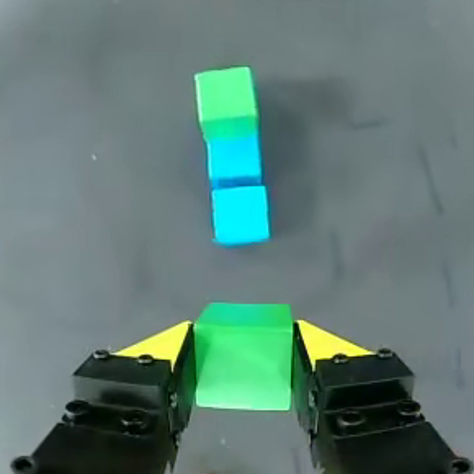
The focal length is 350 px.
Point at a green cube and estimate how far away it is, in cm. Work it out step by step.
Location: (224, 93)
Edges: (198, 106), (255, 100)
Apparent size = √((255 - 198)² + (106 - 100)²) = 57 px
True size ≈ 3.0 cm
Depth = focal length × true size / apparent size = 350 × 3.0 / 57 = 18.4 cm
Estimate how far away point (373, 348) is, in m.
0.206
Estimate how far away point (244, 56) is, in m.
0.246
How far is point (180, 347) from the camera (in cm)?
8.2
